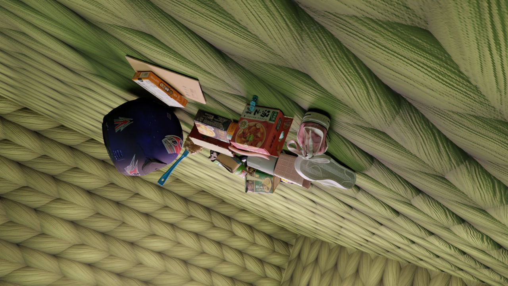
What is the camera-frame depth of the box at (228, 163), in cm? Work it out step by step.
Edges: (218, 153), (237, 168)
Real size parallel to the image plane: about 9.5 cm
Apparent size = sqrt((237 - 218)^2 + (168 - 153)^2) = 24 px
Focal length: about 360 px
Distance = focal length * real size / apparent size = 360 * 9.5 / 24 = 142.5 cm
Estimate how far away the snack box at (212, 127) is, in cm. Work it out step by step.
Edges: (194, 119), (227, 130)
Real size parallel to the image plane: about 11.4 cm
Apparent size = sqrt((227 - 194)^2 + (130 - 119)^2) = 35 px
Distance = focal length * real size / apparent size = 360 * 11.4 / 35 = 117.3 cm
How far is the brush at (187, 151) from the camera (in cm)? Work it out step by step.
Edges: (192, 140), (161, 186)
Real size parallel to the image plane: about 21.4 cm
Apparent size = sqrt((192 - 161)^2 + (186 - 140)^2) = 55 px
Distance = focal length * real size / apparent size = 360 * 21.4 / 55 = 140.1 cm
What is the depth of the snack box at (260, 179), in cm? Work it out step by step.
Edges: (245, 179), (280, 179)
Real size parallel to the image plane: about 12.8 cm
Apparent size = 280 - 245 = 35 px
Distance = focal length * real size / apparent size = 360 * 12.8 / 35 = 131.7 cm
